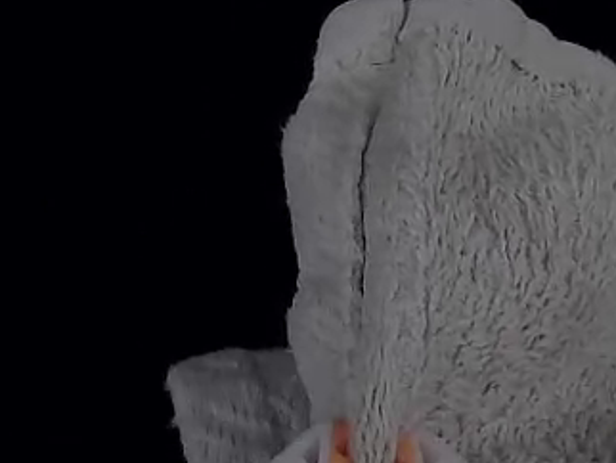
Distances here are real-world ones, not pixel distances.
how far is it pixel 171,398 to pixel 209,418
Roughly 0.011m.
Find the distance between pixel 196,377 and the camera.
Roughly 0.184m.
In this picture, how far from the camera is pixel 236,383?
Roughly 0.180m.
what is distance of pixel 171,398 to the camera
Roughly 0.185m.
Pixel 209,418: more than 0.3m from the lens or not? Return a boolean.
False
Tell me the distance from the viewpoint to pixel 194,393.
Roughly 0.182m.
